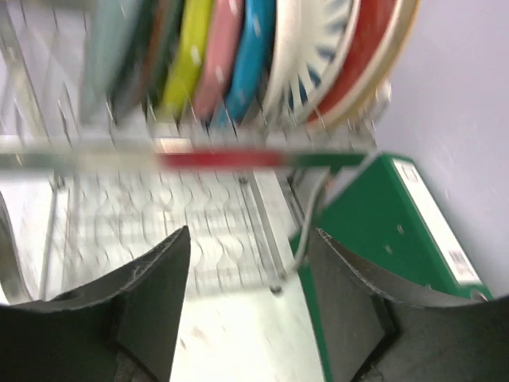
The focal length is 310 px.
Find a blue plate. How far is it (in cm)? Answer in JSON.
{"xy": [257, 40], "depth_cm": 22.7}
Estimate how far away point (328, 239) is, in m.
0.122
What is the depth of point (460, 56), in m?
0.412
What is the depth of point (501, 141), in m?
0.374
